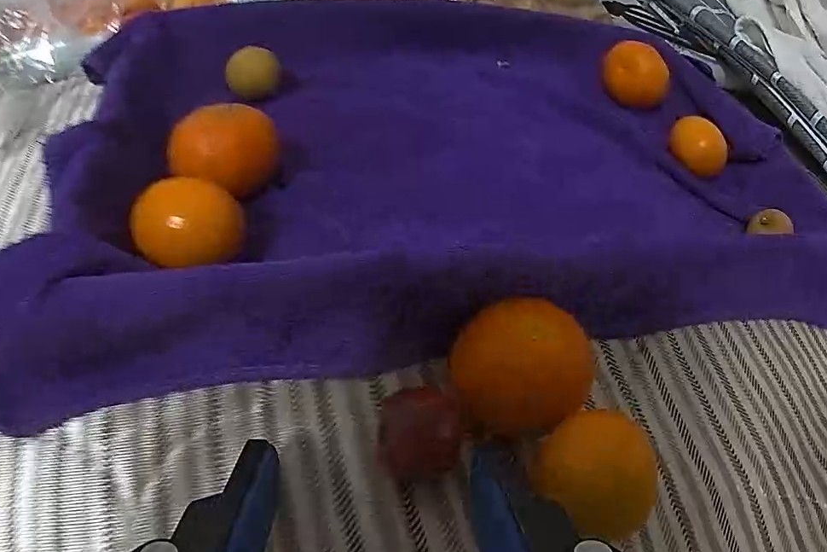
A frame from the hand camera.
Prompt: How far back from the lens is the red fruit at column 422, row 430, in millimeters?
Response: Around 123 mm

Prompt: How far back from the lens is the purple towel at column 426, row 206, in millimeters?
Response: Around 193 mm

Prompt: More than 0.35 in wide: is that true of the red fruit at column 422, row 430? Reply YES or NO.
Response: YES

